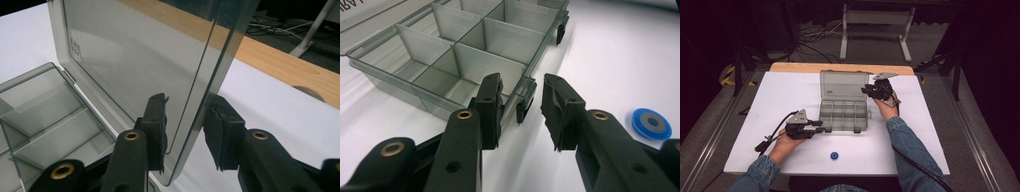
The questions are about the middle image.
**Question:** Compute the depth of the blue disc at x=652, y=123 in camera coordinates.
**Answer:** About 14.1 centimetres from the camera.

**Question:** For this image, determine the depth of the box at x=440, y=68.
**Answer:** Looks like 13.8 centimetres.

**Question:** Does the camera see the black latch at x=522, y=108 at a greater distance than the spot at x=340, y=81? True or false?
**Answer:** False.

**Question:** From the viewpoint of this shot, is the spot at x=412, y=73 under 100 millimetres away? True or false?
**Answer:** False.

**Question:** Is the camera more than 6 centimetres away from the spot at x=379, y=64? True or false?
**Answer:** True.

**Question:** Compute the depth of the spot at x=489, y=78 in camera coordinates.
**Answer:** Looks like 8.9 centimetres.

